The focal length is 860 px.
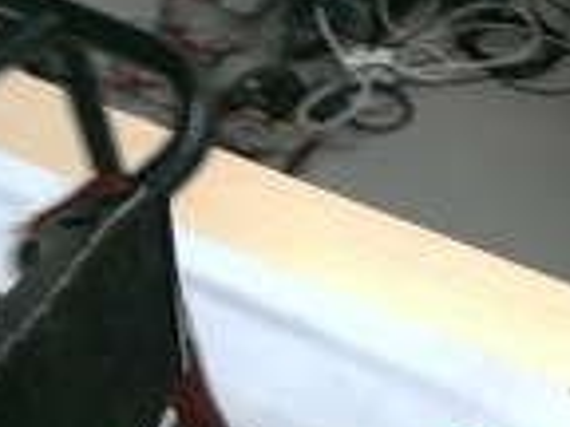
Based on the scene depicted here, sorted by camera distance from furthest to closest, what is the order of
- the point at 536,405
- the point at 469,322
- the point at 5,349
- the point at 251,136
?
the point at 251,136 → the point at 469,322 → the point at 536,405 → the point at 5,349

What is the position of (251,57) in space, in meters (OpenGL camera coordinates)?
(-0.054, 0.287, -1.607)

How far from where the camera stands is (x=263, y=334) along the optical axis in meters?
0.356

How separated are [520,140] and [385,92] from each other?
0.255 m

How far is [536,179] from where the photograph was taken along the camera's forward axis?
133.2 cm

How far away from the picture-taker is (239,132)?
1.444m

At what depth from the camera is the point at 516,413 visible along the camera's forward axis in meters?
0.321

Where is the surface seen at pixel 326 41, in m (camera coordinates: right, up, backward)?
(0.083, 0.321, -1.605)

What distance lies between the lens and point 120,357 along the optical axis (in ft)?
0.290

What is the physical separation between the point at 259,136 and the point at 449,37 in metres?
0.457

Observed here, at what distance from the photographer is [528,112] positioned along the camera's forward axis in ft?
4.762

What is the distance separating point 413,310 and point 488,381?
0.200 ft

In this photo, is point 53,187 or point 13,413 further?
point 53,187

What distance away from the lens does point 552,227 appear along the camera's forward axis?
125.5 cm

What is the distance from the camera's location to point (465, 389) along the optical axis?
0.331 m

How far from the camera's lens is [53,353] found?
7.6 cm

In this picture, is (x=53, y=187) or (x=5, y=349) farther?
(x=53, y=187)

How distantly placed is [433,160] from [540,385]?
1065 mm

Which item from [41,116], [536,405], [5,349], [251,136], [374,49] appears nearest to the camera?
[5,349]

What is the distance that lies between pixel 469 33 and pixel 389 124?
33.2 cm

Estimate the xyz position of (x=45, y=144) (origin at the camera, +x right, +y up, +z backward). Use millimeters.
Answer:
(-121, 36, -473)
